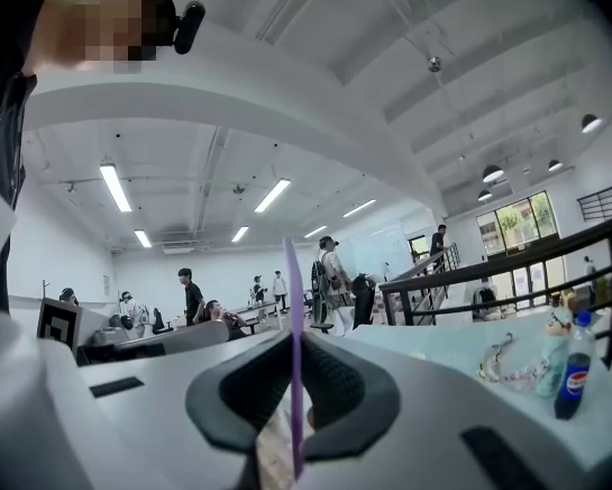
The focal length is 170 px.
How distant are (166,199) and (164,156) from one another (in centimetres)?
137.3

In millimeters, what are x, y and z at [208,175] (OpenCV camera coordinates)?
(-1791, -1285, 2760)

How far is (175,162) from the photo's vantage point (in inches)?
88.09

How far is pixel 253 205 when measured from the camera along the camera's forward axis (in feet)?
15.80

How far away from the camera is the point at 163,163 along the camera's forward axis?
7.022ft

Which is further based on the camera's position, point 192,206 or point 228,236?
point 228,236

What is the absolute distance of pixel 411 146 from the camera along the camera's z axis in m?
3.62

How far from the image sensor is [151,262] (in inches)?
167.16

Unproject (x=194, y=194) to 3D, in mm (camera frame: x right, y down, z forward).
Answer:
(-2417, -1107, 3246)

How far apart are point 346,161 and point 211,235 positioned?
528.5cm

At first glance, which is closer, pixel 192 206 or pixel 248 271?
pixel 192 206

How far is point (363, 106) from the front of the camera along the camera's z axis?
2376mm

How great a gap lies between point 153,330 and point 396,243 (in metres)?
8.10

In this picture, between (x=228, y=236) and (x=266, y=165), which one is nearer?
(x=266, y=165)

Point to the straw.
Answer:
(294, 301)

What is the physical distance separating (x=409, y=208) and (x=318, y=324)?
16.415 ft

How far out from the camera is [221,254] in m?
5.52

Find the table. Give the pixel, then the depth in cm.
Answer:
[442,352], 51.9 cm

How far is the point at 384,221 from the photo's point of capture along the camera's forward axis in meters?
5.40
